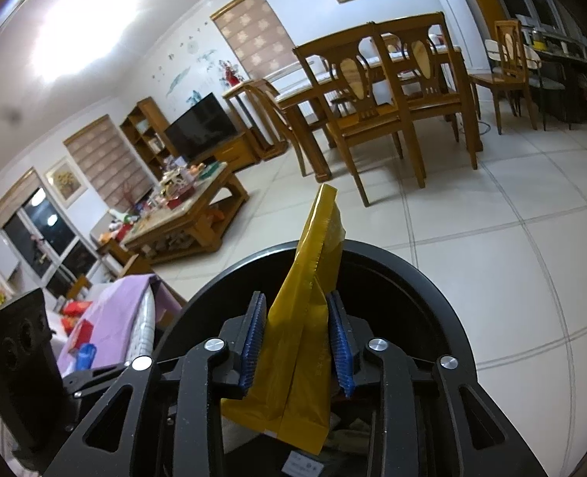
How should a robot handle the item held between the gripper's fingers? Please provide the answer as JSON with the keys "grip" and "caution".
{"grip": "light but secure pinch", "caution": "avoid tearing or crushing the thin, flexible material"}
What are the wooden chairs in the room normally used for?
They are normally used for sitting.
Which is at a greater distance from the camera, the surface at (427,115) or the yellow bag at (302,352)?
The surface at (427,115).
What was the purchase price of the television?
The photo cannot show that.
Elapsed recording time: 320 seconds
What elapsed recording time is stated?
320 seconds
